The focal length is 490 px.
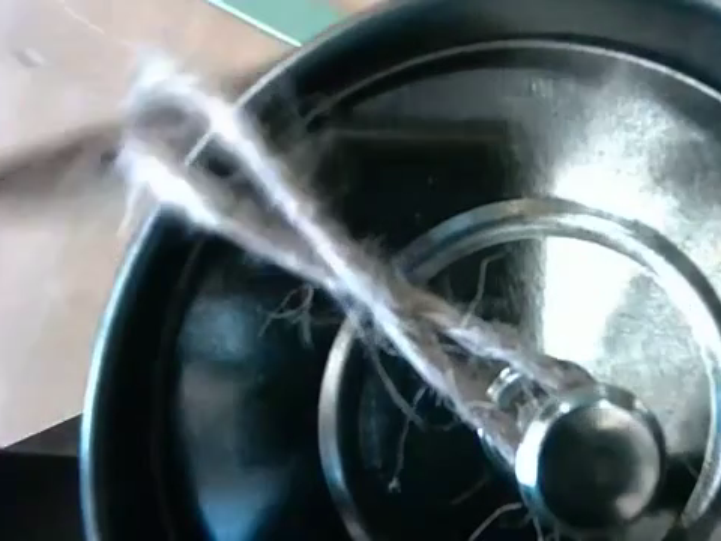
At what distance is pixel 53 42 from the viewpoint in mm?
113

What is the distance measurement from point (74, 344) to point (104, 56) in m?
0.065

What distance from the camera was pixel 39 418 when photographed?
0.110 m

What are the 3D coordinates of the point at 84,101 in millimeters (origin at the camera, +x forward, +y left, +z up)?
(114, 61, 38)

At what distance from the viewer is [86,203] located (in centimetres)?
11.3

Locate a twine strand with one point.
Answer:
(296, 257)

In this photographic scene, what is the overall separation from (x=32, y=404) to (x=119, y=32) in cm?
8.5

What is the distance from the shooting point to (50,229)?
0.112 metres

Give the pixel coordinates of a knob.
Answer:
(591, 450)

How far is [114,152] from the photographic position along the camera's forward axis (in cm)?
11.5

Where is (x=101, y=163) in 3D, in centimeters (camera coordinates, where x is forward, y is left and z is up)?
(11.4, 5.8, 2.4)

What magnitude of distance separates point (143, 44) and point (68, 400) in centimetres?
8.2

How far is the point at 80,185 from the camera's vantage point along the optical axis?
11.3 cm

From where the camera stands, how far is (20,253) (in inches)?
4.34

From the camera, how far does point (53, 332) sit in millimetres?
111
